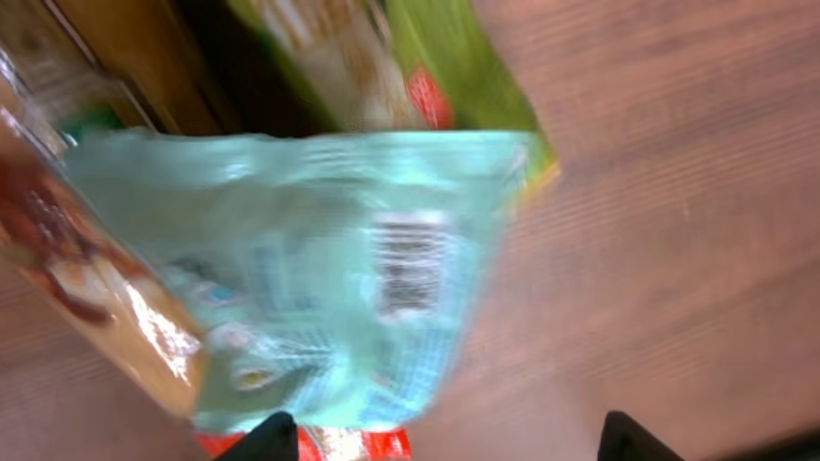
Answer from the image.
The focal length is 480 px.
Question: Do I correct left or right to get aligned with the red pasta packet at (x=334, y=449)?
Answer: left

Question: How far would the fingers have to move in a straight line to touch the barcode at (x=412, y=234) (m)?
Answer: 0.042m

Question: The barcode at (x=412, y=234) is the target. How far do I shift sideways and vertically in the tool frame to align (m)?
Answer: 0.005m to the left, 0.032m up

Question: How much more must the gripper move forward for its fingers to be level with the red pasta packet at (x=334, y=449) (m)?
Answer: 0.081m

